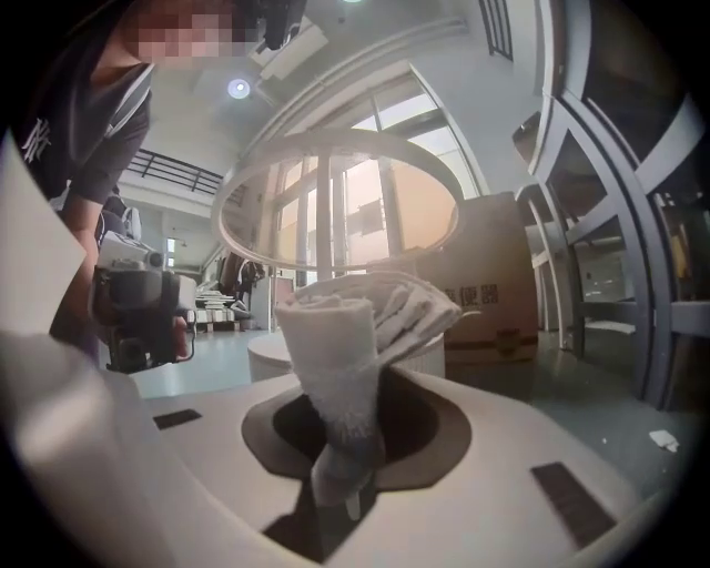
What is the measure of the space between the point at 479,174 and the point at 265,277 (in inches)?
115.33

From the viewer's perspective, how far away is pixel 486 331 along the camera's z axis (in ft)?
1.738

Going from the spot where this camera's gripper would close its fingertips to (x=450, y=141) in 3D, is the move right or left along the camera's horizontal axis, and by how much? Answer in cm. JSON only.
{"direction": "right", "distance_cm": 113.9}

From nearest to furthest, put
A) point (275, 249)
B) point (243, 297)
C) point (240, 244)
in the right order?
point (240, 244) → point (275, 249) → point (243, 297)

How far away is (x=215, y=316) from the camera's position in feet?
5.978

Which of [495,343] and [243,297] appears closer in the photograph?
[495,343]

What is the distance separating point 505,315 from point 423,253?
392 mm

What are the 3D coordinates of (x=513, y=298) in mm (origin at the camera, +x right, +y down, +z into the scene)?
(571, 52, 491)

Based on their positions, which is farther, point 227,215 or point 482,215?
point 482,215

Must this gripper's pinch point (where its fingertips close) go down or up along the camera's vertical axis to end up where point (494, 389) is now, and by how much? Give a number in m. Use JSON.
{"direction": "down", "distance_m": 0.237}

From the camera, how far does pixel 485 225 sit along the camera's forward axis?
22.07 inches

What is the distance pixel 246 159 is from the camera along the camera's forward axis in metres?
0.151

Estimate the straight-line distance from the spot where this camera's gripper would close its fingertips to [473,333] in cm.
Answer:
64.4

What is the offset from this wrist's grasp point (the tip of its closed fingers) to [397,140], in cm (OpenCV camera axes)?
(5.1, -21.7, 4.6)

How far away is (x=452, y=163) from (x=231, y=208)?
7.294 feet

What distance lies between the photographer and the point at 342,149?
15.0 cm

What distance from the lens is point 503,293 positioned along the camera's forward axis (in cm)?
51.2

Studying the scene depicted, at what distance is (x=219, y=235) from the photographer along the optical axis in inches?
11.46

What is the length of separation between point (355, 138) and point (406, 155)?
63 millimetres

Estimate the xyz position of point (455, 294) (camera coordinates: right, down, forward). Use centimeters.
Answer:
(37.7, 3.7, 60.3)

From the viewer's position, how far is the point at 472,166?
4.330ft

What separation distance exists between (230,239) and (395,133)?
2713mm

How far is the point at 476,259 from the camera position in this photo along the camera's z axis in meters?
0.572

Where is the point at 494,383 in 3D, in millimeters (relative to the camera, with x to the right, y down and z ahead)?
(402, 292, 374)

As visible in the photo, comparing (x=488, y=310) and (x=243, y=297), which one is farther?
(x=243, y=297)

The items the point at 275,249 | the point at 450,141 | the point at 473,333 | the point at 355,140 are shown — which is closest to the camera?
the point at 355,140

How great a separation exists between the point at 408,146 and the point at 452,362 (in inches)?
27.70
